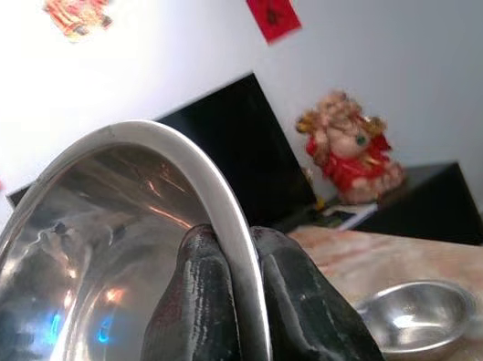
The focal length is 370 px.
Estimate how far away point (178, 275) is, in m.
0.070
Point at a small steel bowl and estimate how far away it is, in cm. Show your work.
Location: (411, 319)
Endpoints: (403, 283), (446, 355)
Size in pixels = sqrt((446 - 403)**2 + (355 - 283)**2) = 84 px
Physical size ~ 8.6 cm
Distance from the camera = focal length * physical size / size in pixels = 370 * 8.6 / 84 = 37.9 cm
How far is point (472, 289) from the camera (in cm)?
42.3
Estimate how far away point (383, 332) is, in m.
0.406
